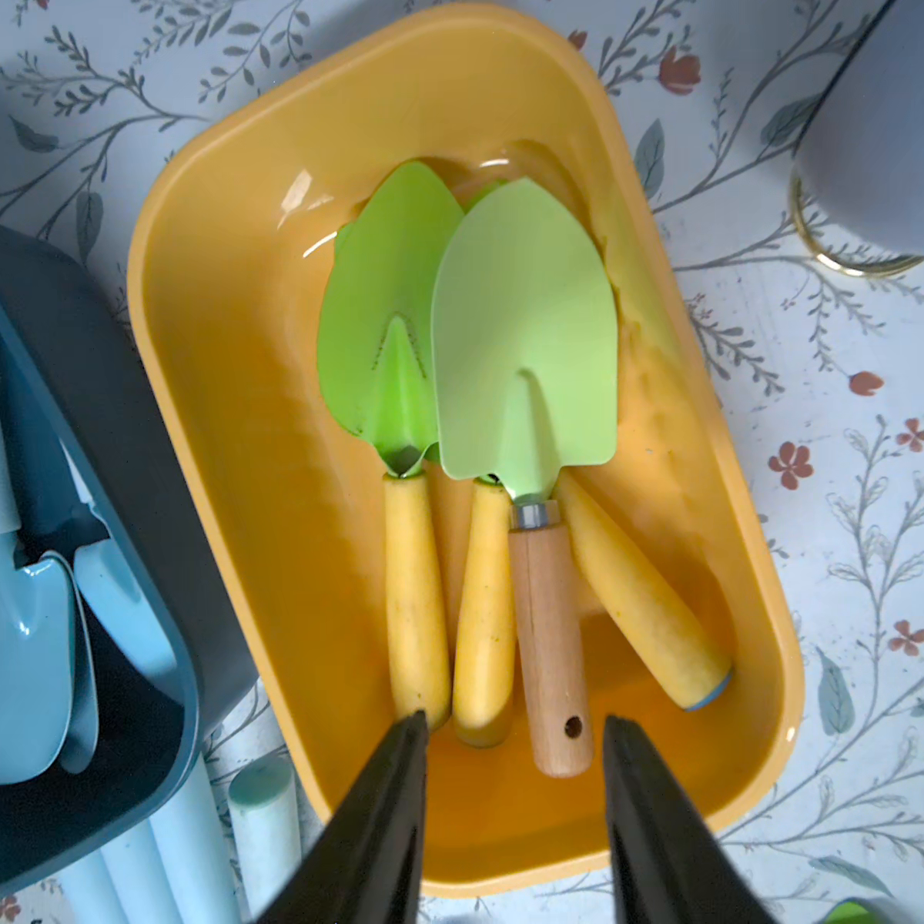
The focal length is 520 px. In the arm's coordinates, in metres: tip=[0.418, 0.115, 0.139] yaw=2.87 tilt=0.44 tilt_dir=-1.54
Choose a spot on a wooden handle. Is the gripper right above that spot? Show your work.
Wooden handle: at (550, 637)
Going straight down, the gripper lands at: (556, 598)
Error right in the image ≈ -0.002 m
Error up in the image ≈ -0.012 m
Image right, in the arm's axes = (cos(yaw), sin(yaw)) = (cos(2.87), sin(2.87)) = (-0.963, 0.268)
Image up, in the arm's axes = (-sin(yaw), cos(yaw)) = (-0.268, -0.963)
Move = error right × image right + error up × image up = -0.002 × (-0.963, 0.268) + (-0.012) × (-0.268, -0.963) = (0.005, 0.011) m
New position = tip + move = (0.418, 0.115) + (0.005, 0.011) = (0.423, 0.126) m
Length of the move = √(0.005² + 0.011²) = 0.012 m
Lined up (within 0.02 m)? 0.012 < 0.02, so yes
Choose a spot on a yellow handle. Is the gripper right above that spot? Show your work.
Yellow handle: at (416, 601)
Going straight down, the gripper lands at: (556, 598)
Error right in the image ≈ -0.055 m
Error up in the image ≈ -0.008 m
Image right, in the arm's axes = (cos(yaw), sin(yaw)) = (cos(2.87), sin(2.87)) = (-0.963, 0.268)
Image up, in the arm's axes = (-sin(yaw), cos(yaw)) = (-0.268, -0.963)
Move = error right × image right + error up × image up = -0.055 × (-0.963, 0.268) + (-0.008) × (-0.268, -0.963) = (0.055, -0.007) m
New position = tip + move = (0.418, 0.115) + (0.055, -0.007) = (0.473, 0.108) m
Length of the move = √(0.055² + (-0.007)²) = 0.055 m
Lined up (within 0.02 m)? 0.055 ≥ 0.02, so no
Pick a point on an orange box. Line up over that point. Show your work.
Orange box: at (467, 91)
Going straight down, the gripper lands at: (556, 598)
Error right in the image ≈ -0.032 m
Error up in the image ≈ 0.159 m
Image right, in the arm's axes = (cos(yaw), sin(yaw)) = (cos(2.87), sin(2.87)) = (-0.963, 0.268)
Image up, in the arm's axes = (-sin(yaw), cos(yaw)) = (-0.268, -0.963)
Move = error right × image right + error up × image up = -0.032 × (-0.963, 0.268) + 0.159 × (-0.268, -0.963) = (-0.012, -0.162) m
New position = tip + move = (0.418, 0.115) + (-0.012, -0.162) = (0.406, -0.047) m
Length of the move = √((-0.012)² + (-0.162)²) = 0.162 m
Already lined up (within 0.02 m)? 0.162 ≥ 0.02, so no
